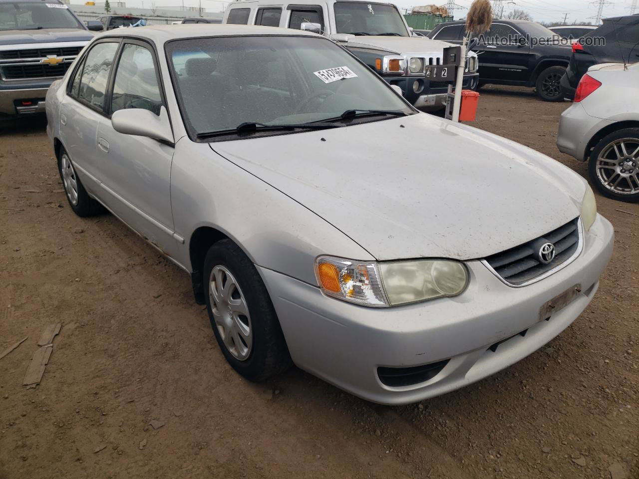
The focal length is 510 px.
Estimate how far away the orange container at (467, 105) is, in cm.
551.2
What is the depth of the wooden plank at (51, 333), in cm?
299.0
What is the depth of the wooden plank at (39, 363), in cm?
272.9
